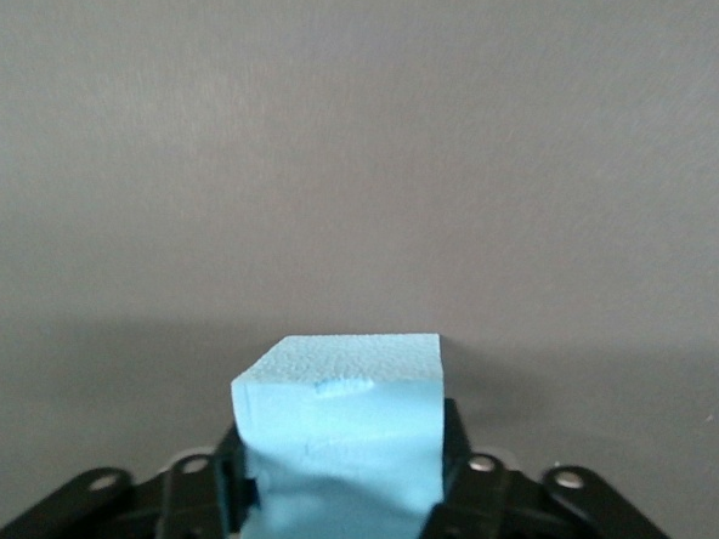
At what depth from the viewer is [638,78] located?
0.528 ft

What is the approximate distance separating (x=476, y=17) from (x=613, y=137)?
0.07m

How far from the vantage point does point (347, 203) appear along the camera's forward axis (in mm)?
179

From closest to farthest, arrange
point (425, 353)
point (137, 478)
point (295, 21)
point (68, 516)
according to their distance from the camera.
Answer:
point (68, 516) → point (425, 353) → point (295, 21) → point (137, 478)

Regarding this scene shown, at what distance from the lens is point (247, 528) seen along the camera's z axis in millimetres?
133

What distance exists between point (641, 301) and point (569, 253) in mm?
31

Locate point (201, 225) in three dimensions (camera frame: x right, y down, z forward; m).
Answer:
(-0.063, -0.018, 0.188)

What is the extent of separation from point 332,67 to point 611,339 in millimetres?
145

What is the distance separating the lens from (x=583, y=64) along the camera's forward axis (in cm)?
16.3

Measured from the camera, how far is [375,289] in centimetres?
18.0

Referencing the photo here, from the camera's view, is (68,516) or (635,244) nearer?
(68,516)

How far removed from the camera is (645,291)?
0.17m

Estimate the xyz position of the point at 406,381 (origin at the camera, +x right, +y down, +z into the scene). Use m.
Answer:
(0.012, 0.030, 0.124)

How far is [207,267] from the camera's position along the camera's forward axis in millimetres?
189

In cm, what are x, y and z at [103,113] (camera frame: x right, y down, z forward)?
(-10.3, -6.3, 19.0)

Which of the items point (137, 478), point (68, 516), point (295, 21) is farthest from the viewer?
point (137, 478)

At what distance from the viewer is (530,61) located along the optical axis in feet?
0.54

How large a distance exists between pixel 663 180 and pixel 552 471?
114 millimetres

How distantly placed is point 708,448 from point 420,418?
122 mm

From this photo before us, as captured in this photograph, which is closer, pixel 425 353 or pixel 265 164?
pixel 425 353

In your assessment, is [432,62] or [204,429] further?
[204,429]

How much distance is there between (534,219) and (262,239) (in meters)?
0.10

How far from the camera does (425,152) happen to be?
0.568ft
